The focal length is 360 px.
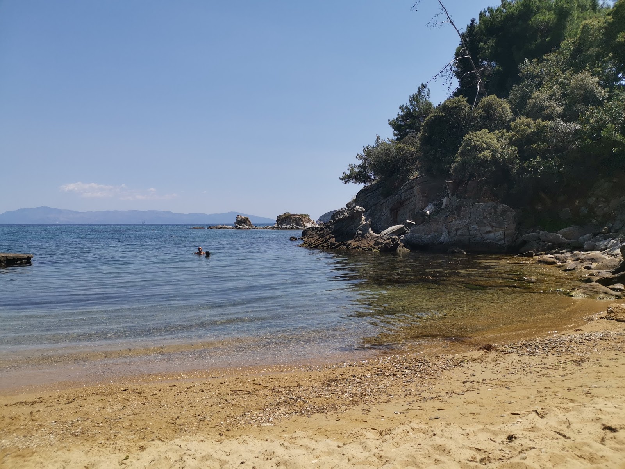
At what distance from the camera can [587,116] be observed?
25.5 meters

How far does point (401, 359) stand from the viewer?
8.02 metres

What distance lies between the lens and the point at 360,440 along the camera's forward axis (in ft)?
15.0

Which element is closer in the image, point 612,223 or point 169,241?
point 612,223

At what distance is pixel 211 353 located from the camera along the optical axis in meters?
8.93

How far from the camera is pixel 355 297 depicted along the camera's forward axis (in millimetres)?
15391

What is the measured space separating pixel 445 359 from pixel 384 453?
4157 millimetres

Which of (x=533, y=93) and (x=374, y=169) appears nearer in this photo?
(x=533, y=93)

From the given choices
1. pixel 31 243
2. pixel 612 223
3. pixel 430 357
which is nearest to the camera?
pixel 430 357

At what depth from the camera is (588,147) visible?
24.5 metres

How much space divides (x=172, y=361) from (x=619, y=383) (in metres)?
8.40

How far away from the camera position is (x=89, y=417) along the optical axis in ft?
18.6

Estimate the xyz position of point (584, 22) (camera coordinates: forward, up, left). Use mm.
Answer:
(31156, 18175, -23292)

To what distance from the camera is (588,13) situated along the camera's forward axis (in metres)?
38.0

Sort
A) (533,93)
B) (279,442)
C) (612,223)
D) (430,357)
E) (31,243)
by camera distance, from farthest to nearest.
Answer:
1. (31,243)
2. (533,93)
3. (612,223)
4. (430,357)
5. (279,442)

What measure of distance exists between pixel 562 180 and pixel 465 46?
24.4m

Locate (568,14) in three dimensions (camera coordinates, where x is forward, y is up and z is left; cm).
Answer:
(3816, 2308, -2680)

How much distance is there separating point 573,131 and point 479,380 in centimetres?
2627

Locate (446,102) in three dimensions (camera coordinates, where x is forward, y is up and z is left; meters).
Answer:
(37.28, 13.55, -13.71)

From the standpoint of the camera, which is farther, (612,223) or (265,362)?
(612,223)

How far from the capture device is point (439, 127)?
125ft

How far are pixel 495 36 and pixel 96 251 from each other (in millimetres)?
53226

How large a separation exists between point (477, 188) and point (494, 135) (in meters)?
4.81
